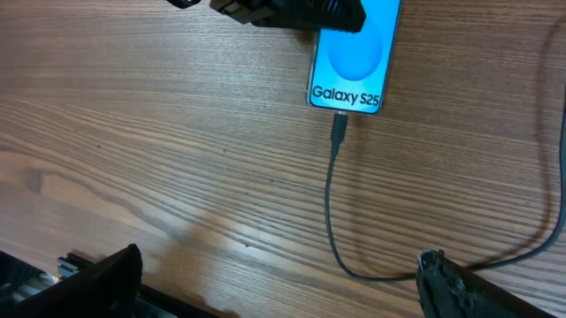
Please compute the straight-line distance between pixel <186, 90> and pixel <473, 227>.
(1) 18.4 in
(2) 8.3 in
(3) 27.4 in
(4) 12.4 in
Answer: 4
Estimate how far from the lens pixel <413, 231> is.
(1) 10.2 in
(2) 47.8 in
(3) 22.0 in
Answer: 1
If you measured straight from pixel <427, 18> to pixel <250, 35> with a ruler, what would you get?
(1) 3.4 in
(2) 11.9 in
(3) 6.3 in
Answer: 3
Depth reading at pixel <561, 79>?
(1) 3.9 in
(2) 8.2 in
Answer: 2
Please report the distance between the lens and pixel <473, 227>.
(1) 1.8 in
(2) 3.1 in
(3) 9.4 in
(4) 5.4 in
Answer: 3
